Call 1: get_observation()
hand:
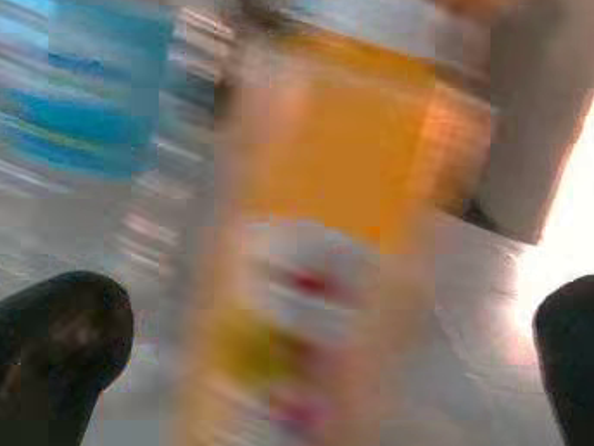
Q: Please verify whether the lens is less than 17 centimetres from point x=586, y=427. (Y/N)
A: Y
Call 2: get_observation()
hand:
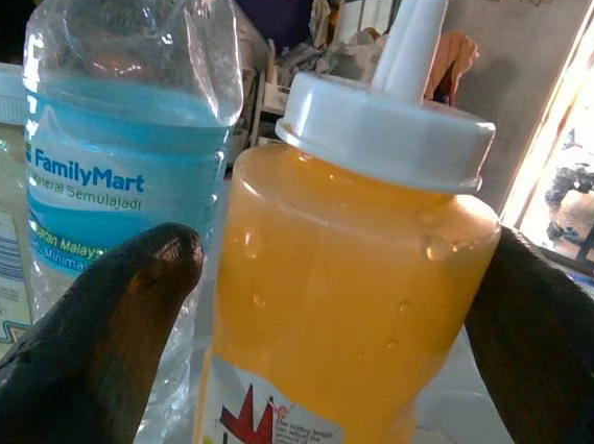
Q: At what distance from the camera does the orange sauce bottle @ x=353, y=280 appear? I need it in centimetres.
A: 7.0 centimetres
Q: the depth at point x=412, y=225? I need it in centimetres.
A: 6.9 centimetres
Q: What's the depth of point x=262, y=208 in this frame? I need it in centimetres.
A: 7.2 centimetres
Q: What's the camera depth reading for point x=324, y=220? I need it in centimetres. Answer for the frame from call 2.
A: 6.7 centimetres
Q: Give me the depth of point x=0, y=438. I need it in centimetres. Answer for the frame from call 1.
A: 6.3 centimetres
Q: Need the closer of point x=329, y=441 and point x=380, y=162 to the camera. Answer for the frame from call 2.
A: point x=380, y=162
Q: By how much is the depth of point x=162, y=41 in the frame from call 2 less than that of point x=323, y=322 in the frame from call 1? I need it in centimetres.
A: 5.6 centimetres
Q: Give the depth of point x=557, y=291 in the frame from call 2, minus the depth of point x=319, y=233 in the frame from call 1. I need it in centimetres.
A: -9.5 centimetres
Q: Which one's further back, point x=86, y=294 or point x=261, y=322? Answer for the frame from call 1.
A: point x=261, y=322
